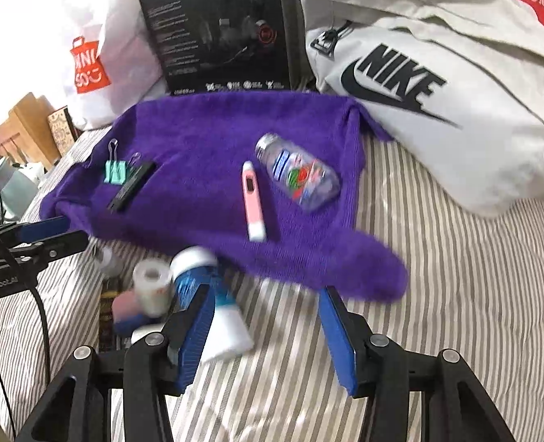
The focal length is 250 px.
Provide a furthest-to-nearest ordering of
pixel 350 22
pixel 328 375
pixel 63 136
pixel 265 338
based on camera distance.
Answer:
pixel 63 136, pixel 350 22, pixel 265 338, pixel 328 375

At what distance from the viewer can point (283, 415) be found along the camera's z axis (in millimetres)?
126

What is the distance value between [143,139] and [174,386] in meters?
0.343

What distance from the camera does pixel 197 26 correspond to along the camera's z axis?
26.5 cm

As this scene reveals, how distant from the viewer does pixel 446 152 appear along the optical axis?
0.583ft

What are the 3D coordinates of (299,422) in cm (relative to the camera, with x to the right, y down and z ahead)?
(1.8, 12.7, 12.2)

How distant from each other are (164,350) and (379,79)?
0.264 meters

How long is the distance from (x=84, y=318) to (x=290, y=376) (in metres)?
0.192

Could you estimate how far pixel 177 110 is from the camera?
31.4 cm

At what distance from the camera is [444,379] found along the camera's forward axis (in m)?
0.051

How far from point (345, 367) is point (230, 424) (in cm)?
11.2

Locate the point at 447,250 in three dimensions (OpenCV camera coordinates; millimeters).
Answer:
(149, 24, 176)

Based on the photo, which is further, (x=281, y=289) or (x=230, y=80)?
(x=230, y=80)

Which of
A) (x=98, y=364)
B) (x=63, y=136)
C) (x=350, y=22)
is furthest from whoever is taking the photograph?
(x=63, y=136)

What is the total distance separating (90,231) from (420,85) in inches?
13.87

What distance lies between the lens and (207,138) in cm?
29.0

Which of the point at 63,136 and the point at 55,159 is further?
the point at 55,159

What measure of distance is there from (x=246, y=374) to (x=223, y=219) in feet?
0.418

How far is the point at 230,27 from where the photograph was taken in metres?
0.264

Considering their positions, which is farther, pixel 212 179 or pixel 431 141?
pixel 212 179

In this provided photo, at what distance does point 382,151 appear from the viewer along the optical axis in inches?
9.84

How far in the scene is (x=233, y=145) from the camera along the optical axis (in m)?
0.274

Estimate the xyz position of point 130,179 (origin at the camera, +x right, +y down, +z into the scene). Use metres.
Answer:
(-0.160, -0.047, 0.252)
